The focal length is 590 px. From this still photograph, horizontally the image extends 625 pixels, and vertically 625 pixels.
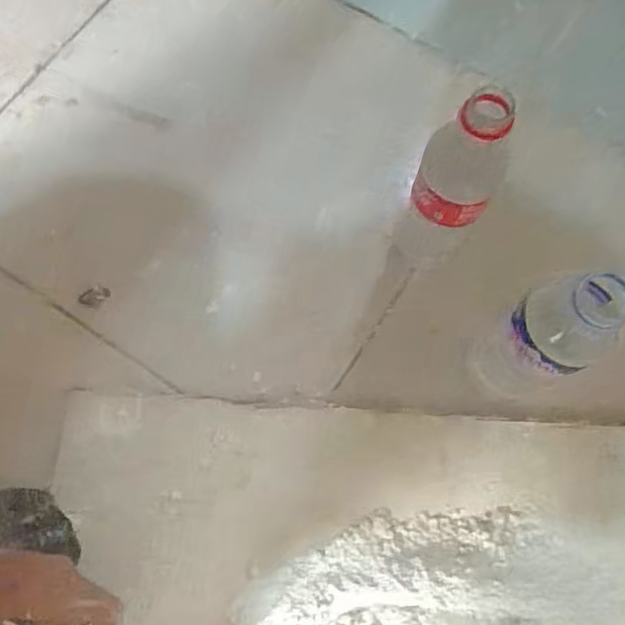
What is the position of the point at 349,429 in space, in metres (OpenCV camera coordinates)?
(0.027, 0.088, 0.444)

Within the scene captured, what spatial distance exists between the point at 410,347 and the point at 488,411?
7.7 cm

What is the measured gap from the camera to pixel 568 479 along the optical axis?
42.6 centimetres

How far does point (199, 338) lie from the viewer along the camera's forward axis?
480 millimetres

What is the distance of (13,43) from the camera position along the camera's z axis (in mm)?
593

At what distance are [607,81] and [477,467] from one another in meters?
0.372

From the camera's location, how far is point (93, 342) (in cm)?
48.1

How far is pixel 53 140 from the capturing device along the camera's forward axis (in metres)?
0.552

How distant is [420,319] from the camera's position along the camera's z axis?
47.9cm

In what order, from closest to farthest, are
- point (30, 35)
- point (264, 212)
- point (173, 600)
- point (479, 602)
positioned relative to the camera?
point (479, 602), point (173, 600), point (264, 212), point (30, 35)

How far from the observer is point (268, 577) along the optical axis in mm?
409

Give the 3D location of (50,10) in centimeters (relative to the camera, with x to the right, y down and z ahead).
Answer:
(-26.9, -31.0, 60.9)

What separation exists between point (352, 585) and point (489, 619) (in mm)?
87

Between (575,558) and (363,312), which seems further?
(363,312)

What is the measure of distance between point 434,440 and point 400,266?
143 millimetres

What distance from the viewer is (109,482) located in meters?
0.436

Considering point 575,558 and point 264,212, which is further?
point 264,212

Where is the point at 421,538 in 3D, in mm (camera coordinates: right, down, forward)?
(76, 157, 412)

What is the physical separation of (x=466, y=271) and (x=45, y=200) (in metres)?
0.372

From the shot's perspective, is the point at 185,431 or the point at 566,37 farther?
the point at 566,37

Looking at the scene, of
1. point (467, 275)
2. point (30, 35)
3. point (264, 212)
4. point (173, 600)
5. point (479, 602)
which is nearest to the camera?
point (479, 602)

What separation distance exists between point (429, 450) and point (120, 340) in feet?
0.849

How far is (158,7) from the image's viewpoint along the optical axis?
23.88 inches
